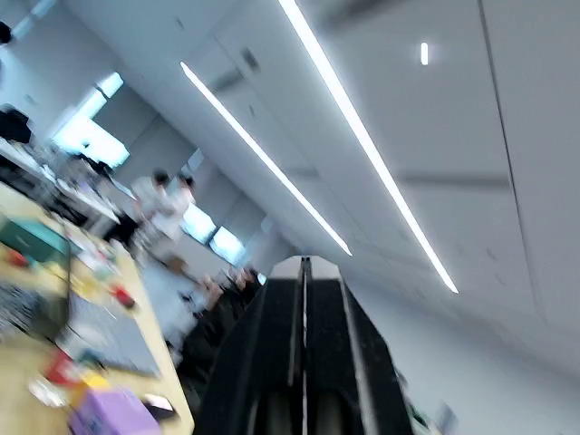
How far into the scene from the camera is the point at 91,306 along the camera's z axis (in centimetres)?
79.5

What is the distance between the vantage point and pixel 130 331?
827 millimetres

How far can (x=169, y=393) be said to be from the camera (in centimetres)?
69.3

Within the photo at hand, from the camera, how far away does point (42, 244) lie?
81.1cm

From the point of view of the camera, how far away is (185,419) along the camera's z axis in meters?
0.65

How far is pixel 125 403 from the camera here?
1.616ft

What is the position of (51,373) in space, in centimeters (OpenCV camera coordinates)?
(-45.8, 25.0, 50.2)

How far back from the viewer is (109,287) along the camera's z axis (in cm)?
97.6

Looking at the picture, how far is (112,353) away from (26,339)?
0.571 feet

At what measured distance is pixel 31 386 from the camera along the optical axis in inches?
18.59

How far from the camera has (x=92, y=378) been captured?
1.750ft

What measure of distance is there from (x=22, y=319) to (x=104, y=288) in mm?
388

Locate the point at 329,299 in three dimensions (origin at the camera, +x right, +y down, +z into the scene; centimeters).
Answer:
(0.8, 1.5, 6.7)

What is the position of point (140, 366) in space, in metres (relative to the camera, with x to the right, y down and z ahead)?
(-0.406, 0.330, 0.709)
